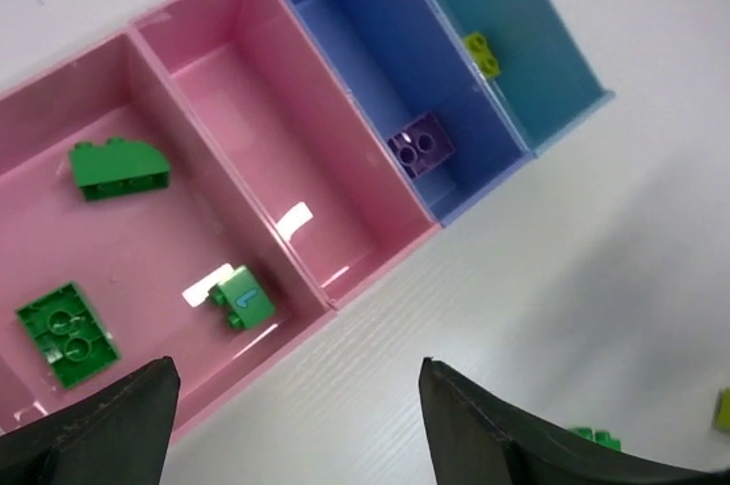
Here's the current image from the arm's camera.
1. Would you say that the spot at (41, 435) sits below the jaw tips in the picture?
yes
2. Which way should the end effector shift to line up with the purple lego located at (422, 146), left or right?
right
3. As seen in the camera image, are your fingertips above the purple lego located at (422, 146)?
no
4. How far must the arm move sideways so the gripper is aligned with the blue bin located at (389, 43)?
right by 5.2 cm
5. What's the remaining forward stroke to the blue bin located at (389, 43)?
around 25.2 cm
